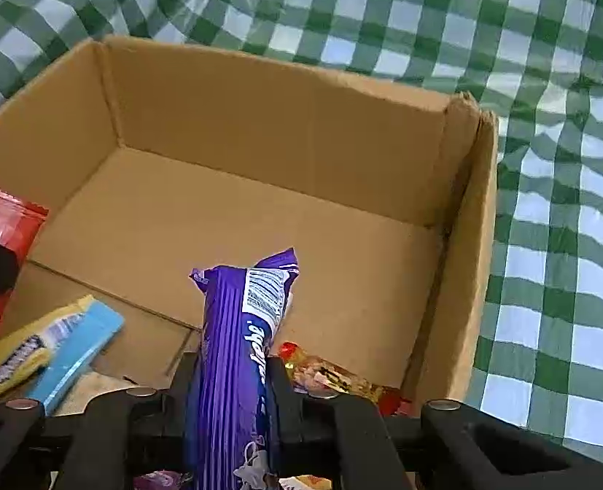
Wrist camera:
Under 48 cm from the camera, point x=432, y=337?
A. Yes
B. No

A

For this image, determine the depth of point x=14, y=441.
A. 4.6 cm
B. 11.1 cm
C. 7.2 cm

C

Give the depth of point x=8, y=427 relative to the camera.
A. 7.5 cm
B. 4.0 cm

A

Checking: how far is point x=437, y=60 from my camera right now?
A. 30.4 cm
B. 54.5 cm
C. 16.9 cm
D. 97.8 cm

B

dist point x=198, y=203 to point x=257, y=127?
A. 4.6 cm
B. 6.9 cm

B

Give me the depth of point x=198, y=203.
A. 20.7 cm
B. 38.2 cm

B

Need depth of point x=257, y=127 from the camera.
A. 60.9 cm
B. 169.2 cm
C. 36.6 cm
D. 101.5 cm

C

